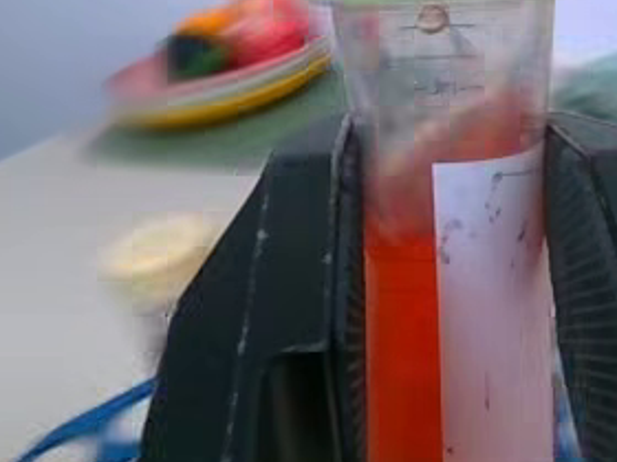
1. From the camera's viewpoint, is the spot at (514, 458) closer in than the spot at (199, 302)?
No.
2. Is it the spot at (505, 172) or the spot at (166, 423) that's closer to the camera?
The spot at (166, 423).
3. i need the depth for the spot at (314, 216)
Approximately 8.2 cm.
